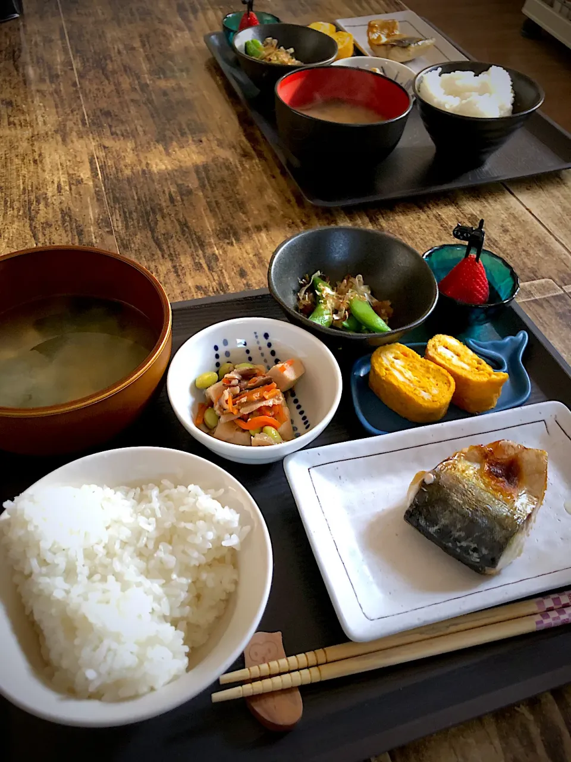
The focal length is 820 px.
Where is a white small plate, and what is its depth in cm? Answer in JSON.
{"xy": [405, 27], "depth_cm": 90.1}
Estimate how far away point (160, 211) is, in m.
0.673
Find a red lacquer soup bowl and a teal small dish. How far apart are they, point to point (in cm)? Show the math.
Red lacquer soup bowl: pixel (341, 105), depth ~ 71.3 cm
Teal small dish: pixel (486, 350), depth ~ 53.9 cm
Difference in the image plane ~ 23.7 cm
Depth difference = 71.3 - 53.9 = 17.4 cm
Total distance = sqrt(difference in the image plane**2 + depth difference**2) = sqrt(23.7**2 + 17.4**2) = 29.4 cm
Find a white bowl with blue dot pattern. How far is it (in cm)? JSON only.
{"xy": [266, 353], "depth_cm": 51.4}
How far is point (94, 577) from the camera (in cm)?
40.2
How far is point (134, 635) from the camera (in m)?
0.386
